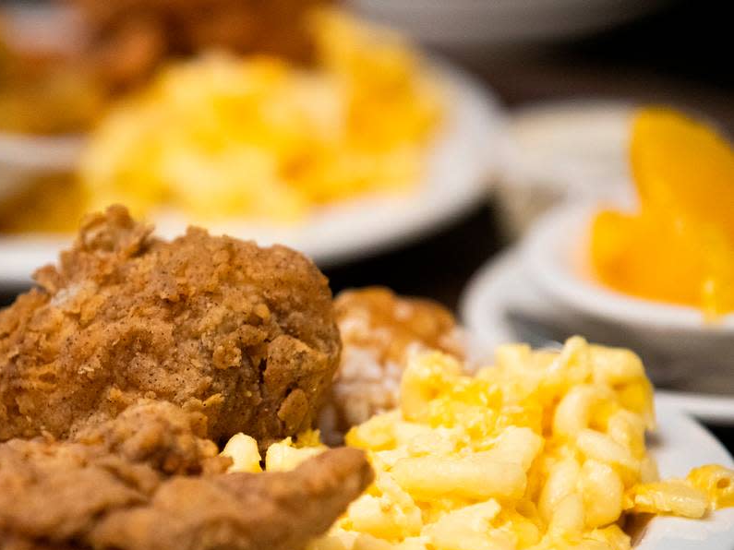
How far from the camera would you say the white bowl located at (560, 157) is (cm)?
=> Approximately 63.2 cm.
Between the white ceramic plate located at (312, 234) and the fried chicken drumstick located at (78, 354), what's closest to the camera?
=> The fried chicken drumstick is the nearer one.
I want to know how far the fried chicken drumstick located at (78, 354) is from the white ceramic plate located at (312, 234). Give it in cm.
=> Close to 19.2 cm.
